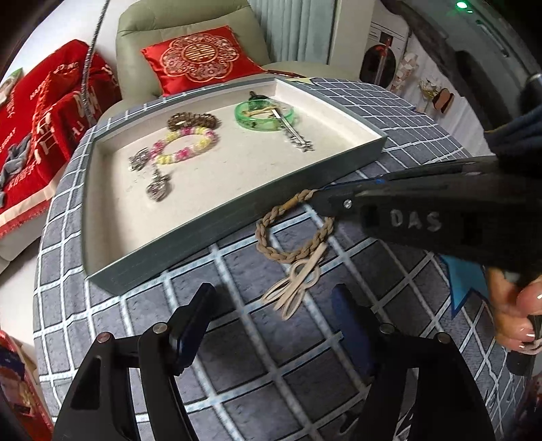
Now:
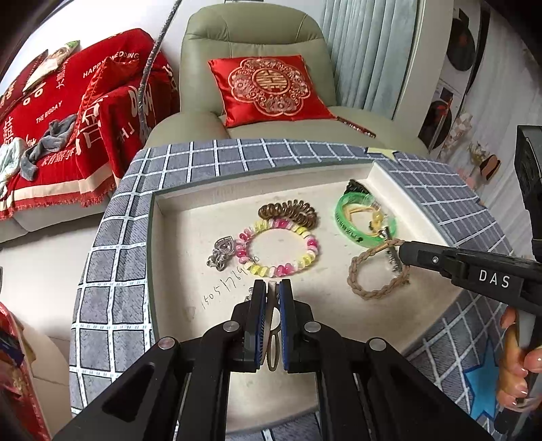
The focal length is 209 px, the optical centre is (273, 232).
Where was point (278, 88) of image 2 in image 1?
[206, 57]
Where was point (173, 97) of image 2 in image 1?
[116, 93]
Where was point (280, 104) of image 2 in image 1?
[210, 70]
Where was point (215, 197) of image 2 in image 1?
[140, 131]
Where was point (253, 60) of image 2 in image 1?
[182, 39]
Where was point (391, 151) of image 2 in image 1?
[308, 78]
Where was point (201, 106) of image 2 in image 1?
[141, 90]
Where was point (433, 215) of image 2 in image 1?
[350, 112]
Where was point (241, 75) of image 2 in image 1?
[171, 55]
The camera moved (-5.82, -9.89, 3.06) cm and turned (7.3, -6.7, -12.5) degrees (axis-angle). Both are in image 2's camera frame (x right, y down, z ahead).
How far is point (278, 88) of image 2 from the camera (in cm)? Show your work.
Match in image 1: (206, 57)
Lens distortion: too large to triangulate
Estimated depth ≈ 62.8 cm
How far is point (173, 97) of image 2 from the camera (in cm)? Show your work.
Match in image 1: (116, 93)
Lens distortion: too large to triangulate
Estimated depth ≈ 92.7 cm
